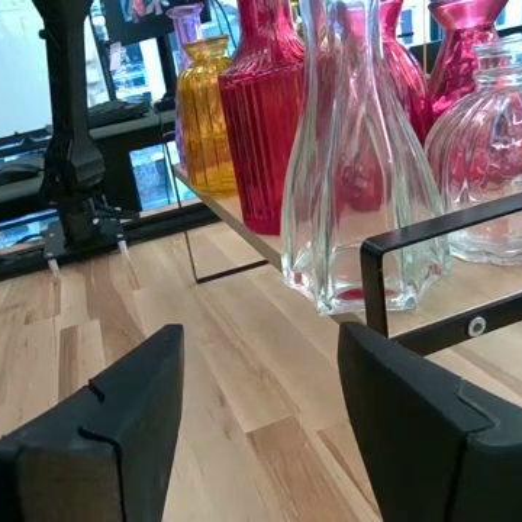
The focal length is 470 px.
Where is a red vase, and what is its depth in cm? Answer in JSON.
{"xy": [263, 77], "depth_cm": 23.4}
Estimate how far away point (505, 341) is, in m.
0.371
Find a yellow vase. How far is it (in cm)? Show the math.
Pixel: (212, 176)
Endpoints: (201, 39), (209, 194)
Size in pixels = sqrt((209 - 201)^2 + (194 - 39)^2) = 155 px
Real size: about 11.2 cm
Distance = focal length * real size / size in pixels = 470 * 11.2 / 155 = 34.0 cm
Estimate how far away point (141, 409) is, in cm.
6.8
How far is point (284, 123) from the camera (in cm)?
24.3
